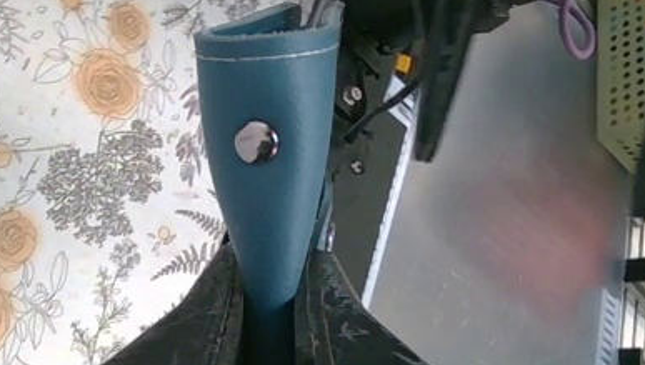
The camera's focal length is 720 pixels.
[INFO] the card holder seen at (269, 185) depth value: 0.109 m
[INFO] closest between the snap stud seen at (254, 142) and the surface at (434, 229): the snap stud seen at (254, 142)
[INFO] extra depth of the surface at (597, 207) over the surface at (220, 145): 0.709 m
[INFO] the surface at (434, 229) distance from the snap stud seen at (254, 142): 0.499 m
